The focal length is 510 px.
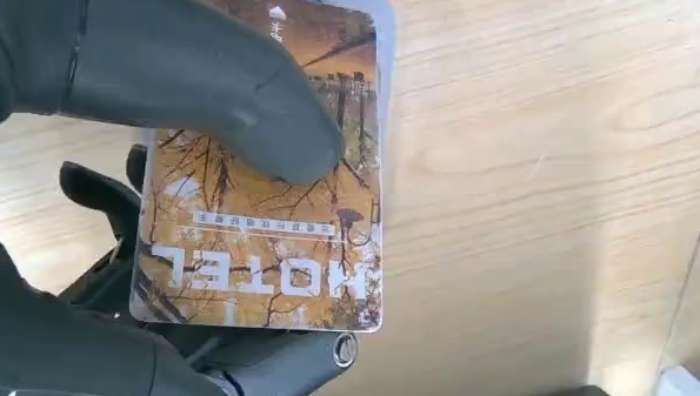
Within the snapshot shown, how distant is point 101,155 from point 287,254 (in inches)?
4.52

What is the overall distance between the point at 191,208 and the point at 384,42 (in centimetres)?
10.6

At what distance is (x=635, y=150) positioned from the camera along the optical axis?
0.244 m

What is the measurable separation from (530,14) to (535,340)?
7.28 inches

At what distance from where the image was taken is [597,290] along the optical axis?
287mm

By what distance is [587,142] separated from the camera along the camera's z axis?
0.771 feet

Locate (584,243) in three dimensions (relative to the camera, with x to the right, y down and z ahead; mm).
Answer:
(120, 24, 267)

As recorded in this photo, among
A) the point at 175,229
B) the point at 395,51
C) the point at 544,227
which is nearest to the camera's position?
the point at 175,229

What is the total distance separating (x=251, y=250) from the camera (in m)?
0.113

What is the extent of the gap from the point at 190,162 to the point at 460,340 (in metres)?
0.214

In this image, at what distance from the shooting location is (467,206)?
0.237m

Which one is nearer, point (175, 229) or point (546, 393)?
point (175, 229)

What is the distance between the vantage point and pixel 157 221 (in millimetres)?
106

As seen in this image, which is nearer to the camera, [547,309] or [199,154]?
[199,154]

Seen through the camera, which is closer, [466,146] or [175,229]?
[175,229]

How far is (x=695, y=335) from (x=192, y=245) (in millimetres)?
351

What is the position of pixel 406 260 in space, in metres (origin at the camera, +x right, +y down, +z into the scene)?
(0.027, 0.030, 0.245)

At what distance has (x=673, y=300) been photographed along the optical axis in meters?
0.309

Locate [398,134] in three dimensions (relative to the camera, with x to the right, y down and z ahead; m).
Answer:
(0.019, -0.025, 0.211)

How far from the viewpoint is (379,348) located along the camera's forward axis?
10.64 inches

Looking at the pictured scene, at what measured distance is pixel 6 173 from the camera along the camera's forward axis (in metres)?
0.189

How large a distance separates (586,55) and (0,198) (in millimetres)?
240

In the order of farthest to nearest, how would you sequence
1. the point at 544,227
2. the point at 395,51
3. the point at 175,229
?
the point at 544,227 > the point at 395,51 > the point at 175,229
